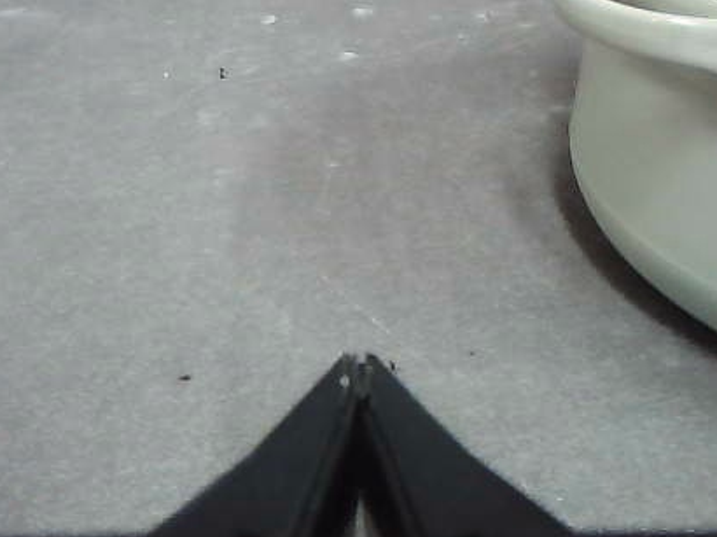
Please report the distance between the lens and pixel 562,242. Give it in inches. Number only.
12.8
I'm trying to figure out how much farther back pixel 432,63 is than pixel 207,441. Any idea? Give it in inches. Number only.
8.2
Let me know the depth of pixel 418,389. Give it in inches. Number only.
10.6
Figure out whether pixel 16,198 or pixel 523,324 is nearer the camera.
pixel 523,324
Guess how far pixel 509,161 is from the lens. Give it in inches. Number only.
14.8
